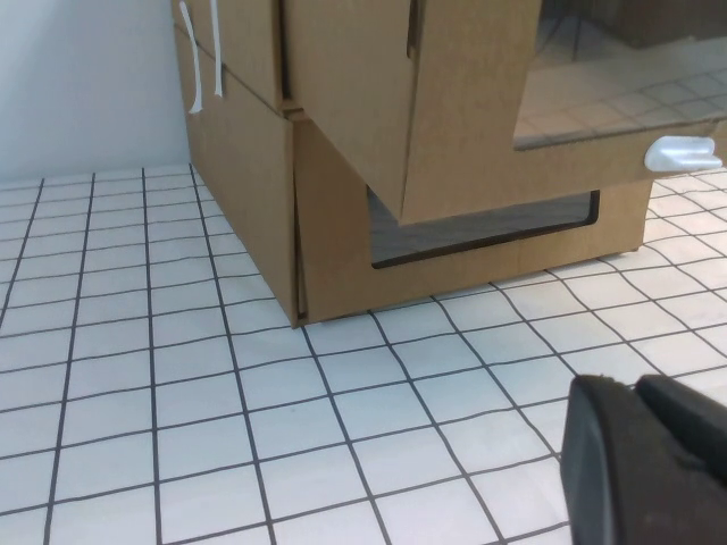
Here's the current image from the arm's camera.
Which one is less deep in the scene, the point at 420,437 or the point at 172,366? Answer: the point at 420,437
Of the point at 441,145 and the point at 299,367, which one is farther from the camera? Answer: the point at 299,367
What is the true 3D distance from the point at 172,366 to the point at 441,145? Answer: 24.0 centimetres
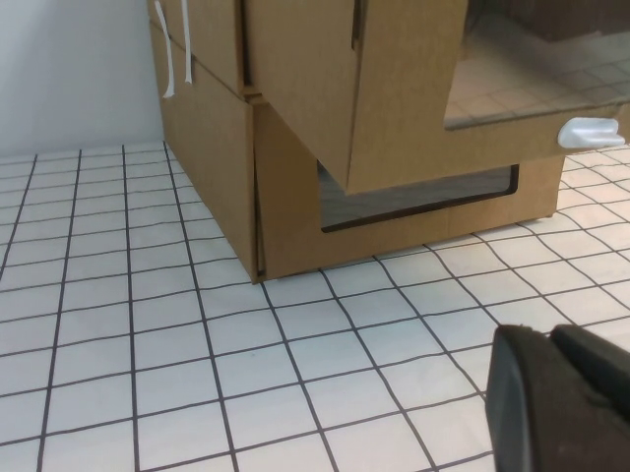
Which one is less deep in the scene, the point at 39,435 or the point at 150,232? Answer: the point at 39,435
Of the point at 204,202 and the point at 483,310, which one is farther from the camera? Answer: the point at 204,202
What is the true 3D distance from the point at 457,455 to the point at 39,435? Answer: 22.2 centimetres
